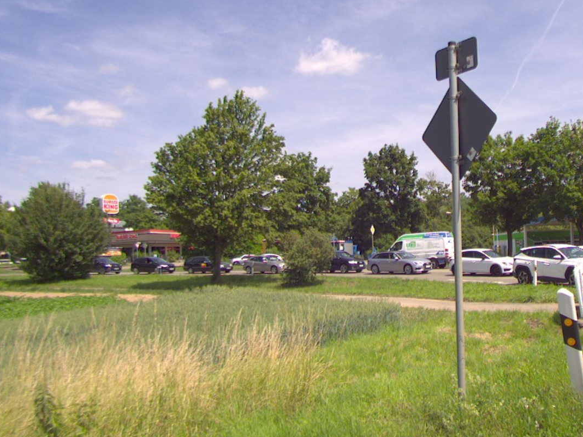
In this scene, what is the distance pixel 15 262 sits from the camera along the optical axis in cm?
4131

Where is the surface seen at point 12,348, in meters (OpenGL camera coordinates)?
(-6.17, -2.82, -13.02)

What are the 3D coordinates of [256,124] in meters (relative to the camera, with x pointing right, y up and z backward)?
(-2.05, 5.53, -33.95)

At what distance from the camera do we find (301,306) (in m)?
15.2

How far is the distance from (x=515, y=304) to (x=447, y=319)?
11.2ft

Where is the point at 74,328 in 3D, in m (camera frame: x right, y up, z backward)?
(-5.58, -2.78, -14.93)

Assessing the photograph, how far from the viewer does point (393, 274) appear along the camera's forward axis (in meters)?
32.9

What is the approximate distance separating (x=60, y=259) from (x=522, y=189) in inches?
1426

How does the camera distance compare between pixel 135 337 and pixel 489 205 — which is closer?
pixel 135 337

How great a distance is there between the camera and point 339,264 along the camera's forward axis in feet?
125

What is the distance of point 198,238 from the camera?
34.0 m

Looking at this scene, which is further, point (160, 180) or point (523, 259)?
point (160, 180)

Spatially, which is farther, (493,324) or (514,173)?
(514,173)

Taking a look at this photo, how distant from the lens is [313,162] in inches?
2231

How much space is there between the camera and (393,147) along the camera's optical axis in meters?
52.4

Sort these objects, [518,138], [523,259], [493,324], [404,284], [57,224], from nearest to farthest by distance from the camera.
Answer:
[493,324] → [523,259] → [404,284] → [57,224] → [518,138]

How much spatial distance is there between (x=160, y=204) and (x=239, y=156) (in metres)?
5.01

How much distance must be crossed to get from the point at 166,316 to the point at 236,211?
14147 mm

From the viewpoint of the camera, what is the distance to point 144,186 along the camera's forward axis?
32.2 meters

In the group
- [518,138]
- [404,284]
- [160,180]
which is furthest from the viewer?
[518,138]

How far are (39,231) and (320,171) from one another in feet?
85.1

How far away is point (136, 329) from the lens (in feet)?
47.9

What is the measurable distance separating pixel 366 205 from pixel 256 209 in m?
22.5
